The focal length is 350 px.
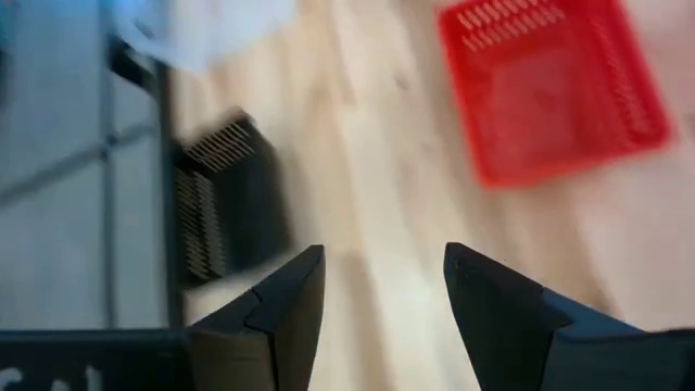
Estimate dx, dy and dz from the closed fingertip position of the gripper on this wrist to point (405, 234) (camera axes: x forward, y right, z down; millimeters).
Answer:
(212, 40, 13)

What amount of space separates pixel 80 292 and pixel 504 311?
2.29 metres

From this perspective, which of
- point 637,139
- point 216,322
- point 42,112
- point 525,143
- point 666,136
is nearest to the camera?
point 216,322

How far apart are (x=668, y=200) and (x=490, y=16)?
0.19m

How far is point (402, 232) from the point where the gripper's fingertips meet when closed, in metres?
0.22

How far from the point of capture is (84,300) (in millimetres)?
1776

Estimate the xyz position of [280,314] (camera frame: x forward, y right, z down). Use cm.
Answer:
(6.4, -1.3, 2.1)

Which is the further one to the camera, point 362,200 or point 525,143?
point 362,200

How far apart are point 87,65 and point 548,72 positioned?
2.74 m

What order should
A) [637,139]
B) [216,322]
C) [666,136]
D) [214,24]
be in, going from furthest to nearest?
[214,24] > [637,139] > [666,136] > [216,322]

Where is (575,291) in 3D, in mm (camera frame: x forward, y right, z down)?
(262, 169, 70)

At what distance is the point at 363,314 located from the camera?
1.062ft

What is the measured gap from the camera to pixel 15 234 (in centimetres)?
214.2

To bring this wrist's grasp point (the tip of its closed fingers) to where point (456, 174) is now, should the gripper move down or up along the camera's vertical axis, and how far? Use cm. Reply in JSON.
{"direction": "up", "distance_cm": 4.1}

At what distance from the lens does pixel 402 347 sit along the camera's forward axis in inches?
12.01

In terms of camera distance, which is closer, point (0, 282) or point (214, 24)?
point (214, 24)

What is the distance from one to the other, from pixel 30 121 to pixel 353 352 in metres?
3.02

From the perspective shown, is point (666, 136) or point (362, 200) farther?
point (362, 200)

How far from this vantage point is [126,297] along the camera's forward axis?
1659 mm

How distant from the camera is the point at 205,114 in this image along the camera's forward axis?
45.4 centimetres

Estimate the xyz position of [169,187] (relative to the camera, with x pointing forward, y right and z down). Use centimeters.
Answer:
(36.7, -19.0, -1.2)

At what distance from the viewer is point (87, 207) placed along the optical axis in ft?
6.27

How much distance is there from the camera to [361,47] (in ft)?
1.24

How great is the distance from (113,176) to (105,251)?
0.40 m

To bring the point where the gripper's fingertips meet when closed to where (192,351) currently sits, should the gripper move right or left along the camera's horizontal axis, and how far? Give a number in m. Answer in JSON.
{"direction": "left", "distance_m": 0.027}

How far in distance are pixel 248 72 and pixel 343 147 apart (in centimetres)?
17.6

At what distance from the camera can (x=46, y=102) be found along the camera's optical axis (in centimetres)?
230.2
